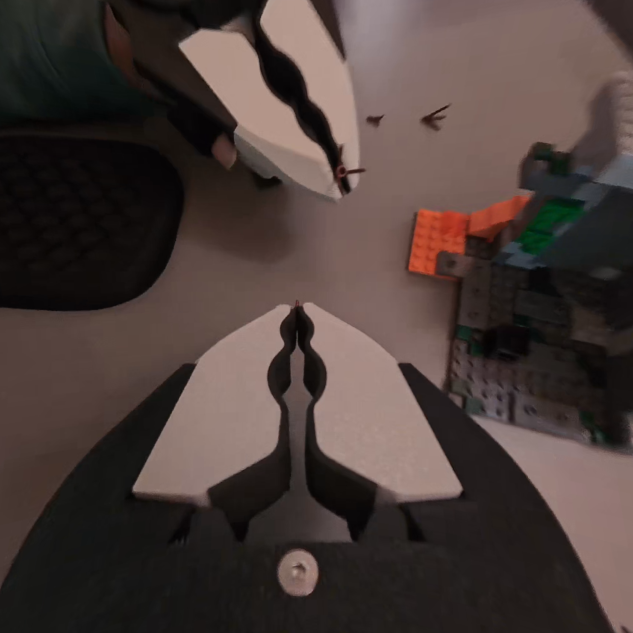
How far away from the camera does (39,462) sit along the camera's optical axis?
0.17 metres

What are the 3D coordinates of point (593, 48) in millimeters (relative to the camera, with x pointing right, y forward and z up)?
(237, 324, 229)

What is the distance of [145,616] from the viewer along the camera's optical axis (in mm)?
42

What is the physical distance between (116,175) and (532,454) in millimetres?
296

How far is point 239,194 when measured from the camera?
24.4 cm

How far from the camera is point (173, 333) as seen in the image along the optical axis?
0.20 metres

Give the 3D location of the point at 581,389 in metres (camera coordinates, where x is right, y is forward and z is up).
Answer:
(0.140, 0.191, -0.040)

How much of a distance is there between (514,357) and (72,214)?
0.27 metres

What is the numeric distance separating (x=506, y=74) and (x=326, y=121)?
0.784ft

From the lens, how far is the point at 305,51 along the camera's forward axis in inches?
6.32

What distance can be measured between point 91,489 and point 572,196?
21.3 cm

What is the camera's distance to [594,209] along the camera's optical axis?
0.17 meters

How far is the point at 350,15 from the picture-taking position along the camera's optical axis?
33.6 cm

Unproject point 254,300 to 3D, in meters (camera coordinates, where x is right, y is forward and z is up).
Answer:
(-0.040, 0.211, 0.009)

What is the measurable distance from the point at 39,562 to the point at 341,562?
47mm

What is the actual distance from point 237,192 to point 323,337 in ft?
0.58

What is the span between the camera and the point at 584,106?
293 millimetres

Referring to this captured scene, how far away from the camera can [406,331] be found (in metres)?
0.21
